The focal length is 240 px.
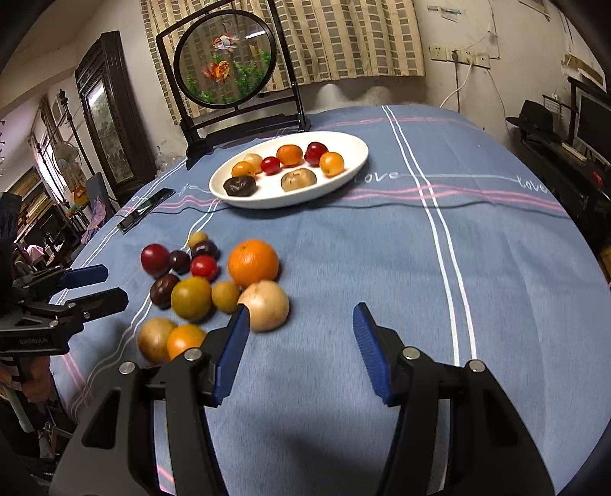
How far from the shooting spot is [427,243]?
198mm

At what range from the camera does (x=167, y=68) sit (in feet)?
1.44

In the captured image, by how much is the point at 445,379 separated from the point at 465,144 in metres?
0.43

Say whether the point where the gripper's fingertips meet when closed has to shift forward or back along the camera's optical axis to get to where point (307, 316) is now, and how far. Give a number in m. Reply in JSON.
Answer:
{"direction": "forward", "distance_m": 0.046}

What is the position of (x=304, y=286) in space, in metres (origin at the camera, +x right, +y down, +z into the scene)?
(0.002, 0.032, 0.198)

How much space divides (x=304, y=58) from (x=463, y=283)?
3.726 ft

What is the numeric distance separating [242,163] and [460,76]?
3.847 feet

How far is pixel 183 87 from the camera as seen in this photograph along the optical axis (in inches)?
19.12

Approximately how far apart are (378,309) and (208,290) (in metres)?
0.14

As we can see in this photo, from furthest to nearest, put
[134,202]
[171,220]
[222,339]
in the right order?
[134,202]
[171,220]
[222,339]

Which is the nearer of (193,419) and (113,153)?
(193,419)

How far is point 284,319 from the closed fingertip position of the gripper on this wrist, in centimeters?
4.8

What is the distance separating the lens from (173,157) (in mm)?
1440

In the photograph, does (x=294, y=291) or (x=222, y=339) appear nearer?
(x=222, y=339)

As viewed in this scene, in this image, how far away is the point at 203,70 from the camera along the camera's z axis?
0.46 metres

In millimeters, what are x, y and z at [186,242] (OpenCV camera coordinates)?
(-161, -9, 299)

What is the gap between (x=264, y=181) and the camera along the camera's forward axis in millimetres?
364

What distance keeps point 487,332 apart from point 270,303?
163 millimetres

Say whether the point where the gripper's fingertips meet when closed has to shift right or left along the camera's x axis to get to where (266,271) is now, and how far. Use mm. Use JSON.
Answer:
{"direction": "left", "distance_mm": 31}

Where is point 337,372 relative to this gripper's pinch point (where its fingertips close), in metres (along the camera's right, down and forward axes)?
(0.022, 0.044, 0.009)

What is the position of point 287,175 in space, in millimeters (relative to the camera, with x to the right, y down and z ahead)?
(-19, -94, 289)

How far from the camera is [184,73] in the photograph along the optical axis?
1.505ft

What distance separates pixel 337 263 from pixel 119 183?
2065 millimetres

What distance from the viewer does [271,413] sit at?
12.5 centimetres

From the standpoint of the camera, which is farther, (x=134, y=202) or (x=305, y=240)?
(x=134, y=202)

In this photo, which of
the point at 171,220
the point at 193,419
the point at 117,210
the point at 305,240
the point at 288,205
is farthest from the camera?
the point at 117,210

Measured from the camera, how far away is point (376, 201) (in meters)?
0.26
